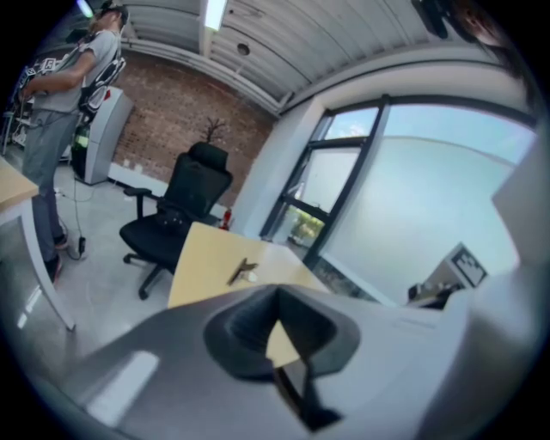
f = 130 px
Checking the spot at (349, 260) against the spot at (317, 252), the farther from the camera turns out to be the spot at (317, 252).
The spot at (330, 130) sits 1607 millimeters from the camera.
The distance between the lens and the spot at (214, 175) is 989 millimeters.
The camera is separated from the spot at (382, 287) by 647 millimeters.
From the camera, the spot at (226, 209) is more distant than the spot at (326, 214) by 1571 millimeters.
